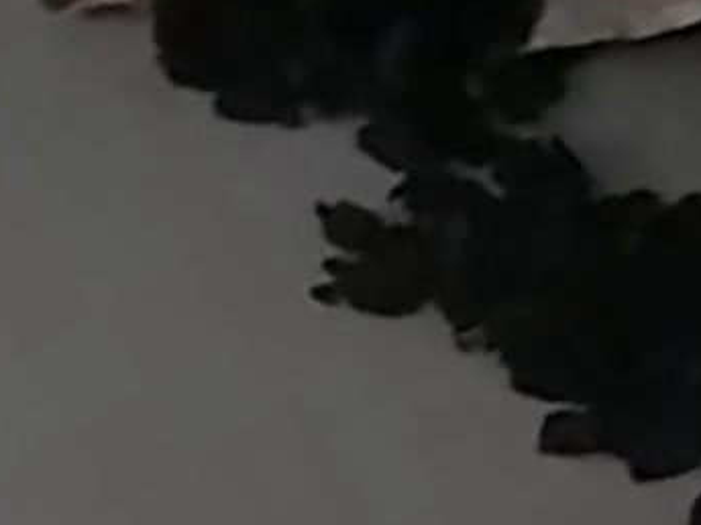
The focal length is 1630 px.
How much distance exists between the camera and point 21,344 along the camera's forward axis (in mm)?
487

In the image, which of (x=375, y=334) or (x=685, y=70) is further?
(x=685, y=70)

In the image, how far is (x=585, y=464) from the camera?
44.6 centimetres

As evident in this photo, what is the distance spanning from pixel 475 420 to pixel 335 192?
3.67 inches

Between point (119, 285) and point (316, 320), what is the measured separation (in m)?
0.061

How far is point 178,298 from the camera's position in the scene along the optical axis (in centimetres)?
49.2

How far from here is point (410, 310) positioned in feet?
1.591

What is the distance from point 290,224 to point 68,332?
72 mm

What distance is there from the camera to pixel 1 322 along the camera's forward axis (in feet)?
1.613

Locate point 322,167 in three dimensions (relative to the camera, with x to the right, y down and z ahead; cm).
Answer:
(-0.8, -3.0, 51.5)

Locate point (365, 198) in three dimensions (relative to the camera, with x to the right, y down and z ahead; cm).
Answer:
(0.5, -2.0, 51.0)

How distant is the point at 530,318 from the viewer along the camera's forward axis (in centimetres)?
47.4

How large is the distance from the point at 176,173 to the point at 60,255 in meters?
0.044

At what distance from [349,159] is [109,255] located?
79 millimetres

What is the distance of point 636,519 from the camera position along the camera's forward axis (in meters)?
0.434

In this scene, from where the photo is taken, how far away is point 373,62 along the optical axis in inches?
20.98

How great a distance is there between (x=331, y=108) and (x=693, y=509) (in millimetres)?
182

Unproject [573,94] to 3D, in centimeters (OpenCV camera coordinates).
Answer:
(7.3, -5.5, 53.0)

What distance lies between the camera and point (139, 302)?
492 mm
